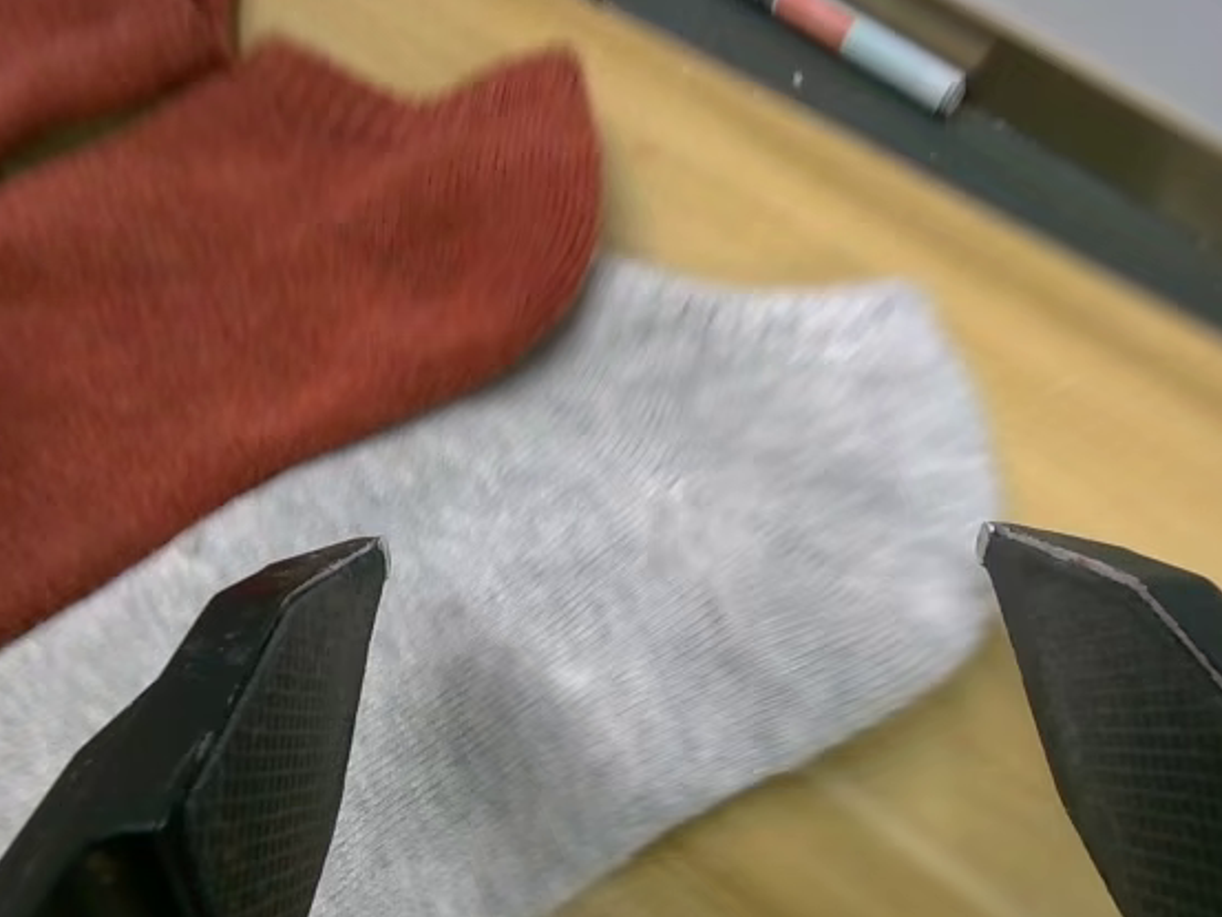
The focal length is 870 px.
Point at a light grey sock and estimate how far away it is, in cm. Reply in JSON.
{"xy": [683, 560], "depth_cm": 13.5}
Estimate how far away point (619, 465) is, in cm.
14.3
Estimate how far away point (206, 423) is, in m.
0.145
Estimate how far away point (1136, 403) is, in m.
0.155
